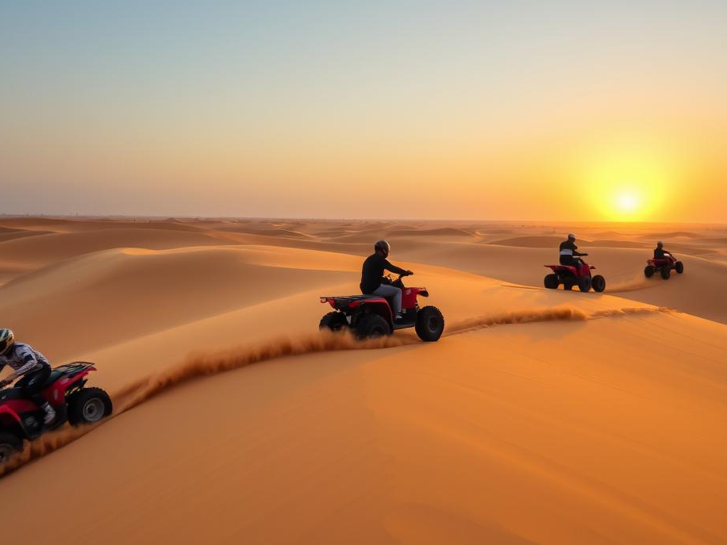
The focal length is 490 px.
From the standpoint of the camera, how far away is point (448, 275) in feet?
67.7

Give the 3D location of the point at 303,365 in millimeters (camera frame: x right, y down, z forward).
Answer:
(-713, 1092, 5786)

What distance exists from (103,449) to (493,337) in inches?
220

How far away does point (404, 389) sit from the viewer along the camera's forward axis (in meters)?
4.69

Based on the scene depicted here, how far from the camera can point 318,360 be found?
5946mm

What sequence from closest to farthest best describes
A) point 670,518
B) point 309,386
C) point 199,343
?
1. point 670,518
2. point 309,386
3. point 199,343

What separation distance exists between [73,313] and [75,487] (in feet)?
40.2

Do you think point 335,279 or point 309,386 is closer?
point 309,386

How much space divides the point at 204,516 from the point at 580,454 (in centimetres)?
273

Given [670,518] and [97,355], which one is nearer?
[670,518]

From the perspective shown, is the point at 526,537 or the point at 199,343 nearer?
the point at 526,537

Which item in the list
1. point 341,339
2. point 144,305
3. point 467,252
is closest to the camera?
point 341,339

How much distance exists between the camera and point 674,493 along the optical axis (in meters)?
3.46

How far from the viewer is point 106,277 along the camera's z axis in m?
16.7

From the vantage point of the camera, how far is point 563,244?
592 inches

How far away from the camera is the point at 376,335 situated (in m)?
6.94

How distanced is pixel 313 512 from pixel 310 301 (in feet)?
28.6

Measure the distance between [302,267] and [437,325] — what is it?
1258cm

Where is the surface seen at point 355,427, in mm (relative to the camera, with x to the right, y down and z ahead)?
(-69, 1165, 3734)

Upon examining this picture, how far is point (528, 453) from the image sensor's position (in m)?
3.68

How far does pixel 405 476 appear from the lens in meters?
2.99

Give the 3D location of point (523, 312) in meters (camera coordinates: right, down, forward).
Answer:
(3.06, 0.78, 9.67)

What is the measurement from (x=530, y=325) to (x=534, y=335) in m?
0.78
